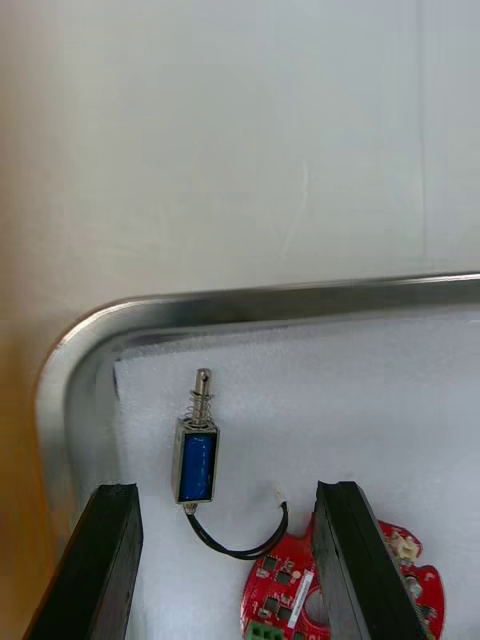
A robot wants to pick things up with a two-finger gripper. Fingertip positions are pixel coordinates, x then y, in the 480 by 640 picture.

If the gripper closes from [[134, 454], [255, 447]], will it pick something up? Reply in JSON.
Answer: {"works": true}

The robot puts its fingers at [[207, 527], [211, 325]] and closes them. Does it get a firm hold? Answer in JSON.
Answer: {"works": false, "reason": "blocked"}

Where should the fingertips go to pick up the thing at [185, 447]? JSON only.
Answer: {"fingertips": [[151, 426], [242, 431]]}

